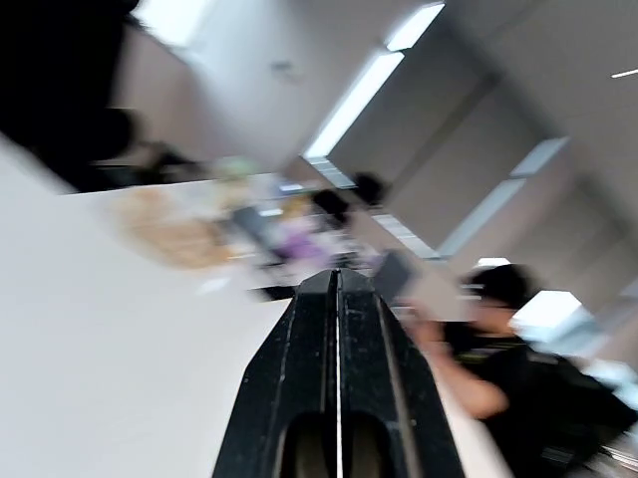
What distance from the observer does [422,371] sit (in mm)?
59

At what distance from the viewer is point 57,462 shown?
22.4 centimetres

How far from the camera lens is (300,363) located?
0.191ft

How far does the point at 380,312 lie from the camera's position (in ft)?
0.229

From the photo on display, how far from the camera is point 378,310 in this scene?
0.230ft

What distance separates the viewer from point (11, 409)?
0.229m

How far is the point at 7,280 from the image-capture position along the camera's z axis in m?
0.312
